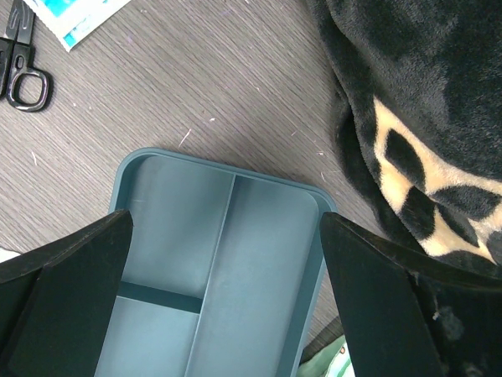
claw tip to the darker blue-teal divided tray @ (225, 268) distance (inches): 5
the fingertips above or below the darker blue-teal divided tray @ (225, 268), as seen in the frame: above
